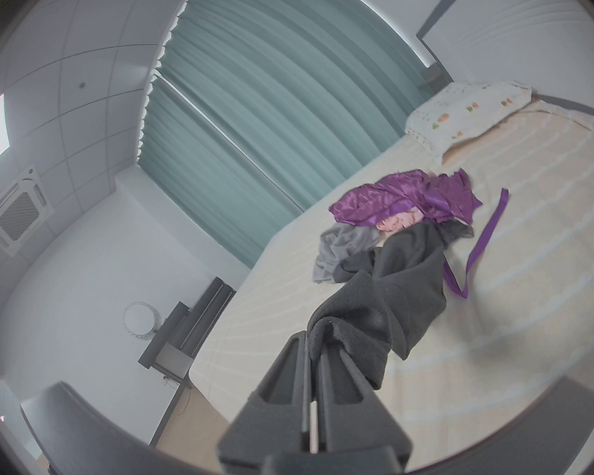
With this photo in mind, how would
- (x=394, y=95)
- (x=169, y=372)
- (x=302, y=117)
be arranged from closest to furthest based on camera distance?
1. (x=394, y=95)
2. (x=302, y=117)
3. (x=169, y=372)

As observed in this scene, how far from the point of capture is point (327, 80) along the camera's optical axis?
111.9 cm

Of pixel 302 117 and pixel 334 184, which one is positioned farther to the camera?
pixel 334 184

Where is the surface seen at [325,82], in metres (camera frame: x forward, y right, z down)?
(1.138, 0.202, -1.201)

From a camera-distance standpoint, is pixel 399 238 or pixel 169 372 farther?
pixel 169 372

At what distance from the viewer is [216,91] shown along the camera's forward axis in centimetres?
140.3

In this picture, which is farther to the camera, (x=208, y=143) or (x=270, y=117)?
(x=208, y=143)

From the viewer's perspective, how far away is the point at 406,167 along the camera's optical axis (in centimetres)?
64.6

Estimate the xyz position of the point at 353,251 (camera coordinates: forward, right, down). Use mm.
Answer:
(463, 149, 37)

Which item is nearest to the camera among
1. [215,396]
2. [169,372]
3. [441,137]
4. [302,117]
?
[441,137]

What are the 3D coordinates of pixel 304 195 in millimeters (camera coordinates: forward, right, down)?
(1852, 80, -429)

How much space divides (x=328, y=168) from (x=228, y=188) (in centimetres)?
124.9

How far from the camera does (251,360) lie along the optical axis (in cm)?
52.8

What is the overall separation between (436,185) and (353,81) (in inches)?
49.95

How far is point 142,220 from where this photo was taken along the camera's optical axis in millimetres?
2412

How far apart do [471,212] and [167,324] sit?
9.611 feet

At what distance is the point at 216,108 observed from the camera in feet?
4.98

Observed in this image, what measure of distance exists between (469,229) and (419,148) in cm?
60.3

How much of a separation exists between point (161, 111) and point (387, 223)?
9.087 feet

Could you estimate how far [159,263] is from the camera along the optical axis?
7.920 feet

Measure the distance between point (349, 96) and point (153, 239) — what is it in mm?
3188

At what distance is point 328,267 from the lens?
481mm

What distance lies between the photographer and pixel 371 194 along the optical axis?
1.553 feet
